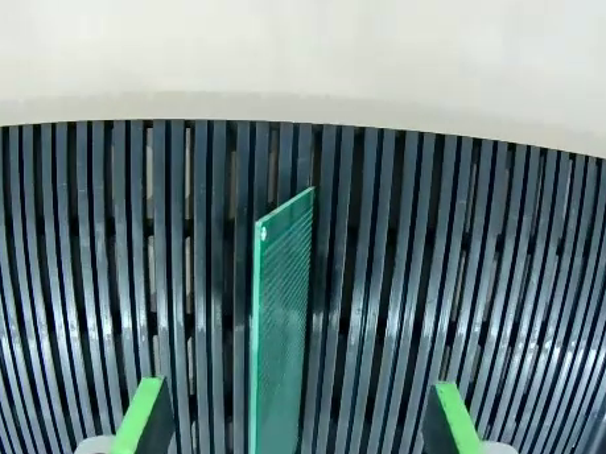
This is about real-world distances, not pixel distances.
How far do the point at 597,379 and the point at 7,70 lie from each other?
33.0 cm

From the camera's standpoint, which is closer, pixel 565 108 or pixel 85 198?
pixel 85 198

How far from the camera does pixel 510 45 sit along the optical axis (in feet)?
0.624

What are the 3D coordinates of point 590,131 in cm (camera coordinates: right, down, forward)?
(14.2, -4.9, 20.1)

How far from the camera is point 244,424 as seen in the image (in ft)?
0.673

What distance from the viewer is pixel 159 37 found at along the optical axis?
18.2 centimetres

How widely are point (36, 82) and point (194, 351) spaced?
0.462ft

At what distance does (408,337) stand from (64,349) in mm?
152

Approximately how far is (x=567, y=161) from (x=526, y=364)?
0.096 metres

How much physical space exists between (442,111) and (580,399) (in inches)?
6.47

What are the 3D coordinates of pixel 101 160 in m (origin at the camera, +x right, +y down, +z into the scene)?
(-0.078, -0.027, 0.172)

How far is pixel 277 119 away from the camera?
193 millimetres

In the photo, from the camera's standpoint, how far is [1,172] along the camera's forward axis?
169 mm

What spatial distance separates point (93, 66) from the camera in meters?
0.183

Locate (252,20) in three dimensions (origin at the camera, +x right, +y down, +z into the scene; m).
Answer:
(-0.020, -0.086, 0.183)

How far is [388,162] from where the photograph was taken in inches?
6.98

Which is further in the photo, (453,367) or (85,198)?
(453,367)

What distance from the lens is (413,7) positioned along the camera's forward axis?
0.185 meters

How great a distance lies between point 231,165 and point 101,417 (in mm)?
132

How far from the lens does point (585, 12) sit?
0.615 ft
